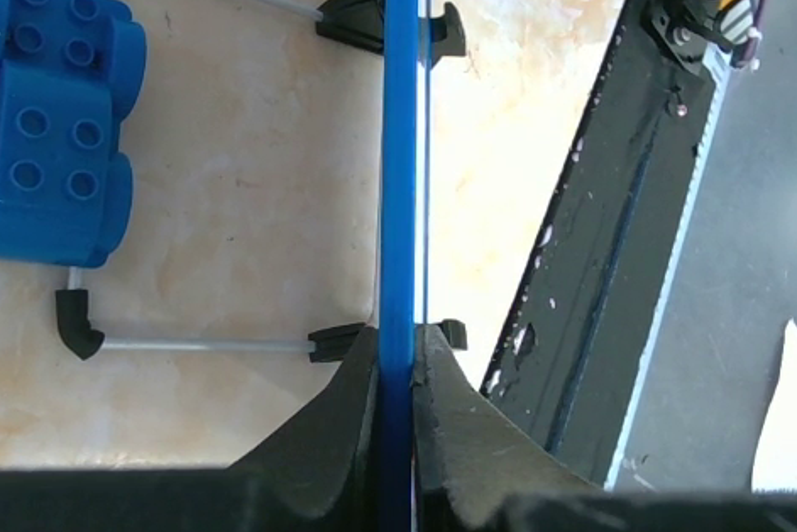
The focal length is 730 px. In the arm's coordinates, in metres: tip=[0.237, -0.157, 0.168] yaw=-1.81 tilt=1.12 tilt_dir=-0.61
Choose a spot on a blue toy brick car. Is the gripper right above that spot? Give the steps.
Blue toy brick car: pixel (31, 173)
Where the gripper would land: (145, 340)
Error right in the image ≈ -0.050 m
Error up in the image ≈ 0.050 m
Image right, in the arm's axes = (cos(yaw), sin(yaw)) = (cos(-1.81), sin(-1.81)) = (-0.237, -0.972)
Image up, in the arm's axes = (-sin(yaw), cos(yaw)) = (0.972, -0.237)
Move = error right × image right + error up × image up = -0.050 × (-0.237, -0.972) + 0.050 × (0.972, -0.237) = (0.060, 0.037) m
New position = tip + move = (0.237, -0.157) + (0.060, 0.037) = (0.297, -0.120) m
Length of the move = √(0.060² + 0.037²) = 0.070 m
Lined up (within 0.02 m)? 0.070 ≥ 0.02, so no
